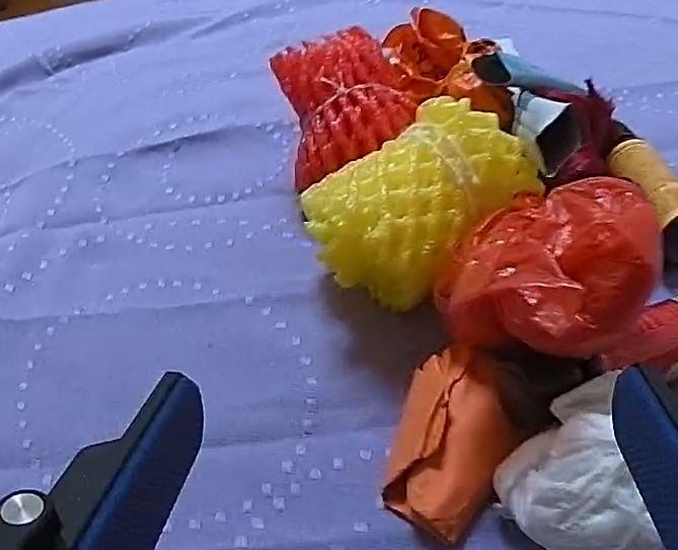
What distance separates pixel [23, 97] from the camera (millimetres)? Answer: around 338 mm
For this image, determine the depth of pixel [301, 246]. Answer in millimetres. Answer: around 228 mm
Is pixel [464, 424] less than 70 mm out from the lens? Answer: no
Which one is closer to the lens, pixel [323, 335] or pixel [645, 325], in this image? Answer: pixel [645, 325]
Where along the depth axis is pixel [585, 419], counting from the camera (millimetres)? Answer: around 132 mm
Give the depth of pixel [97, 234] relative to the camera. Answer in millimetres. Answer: around 245 mm
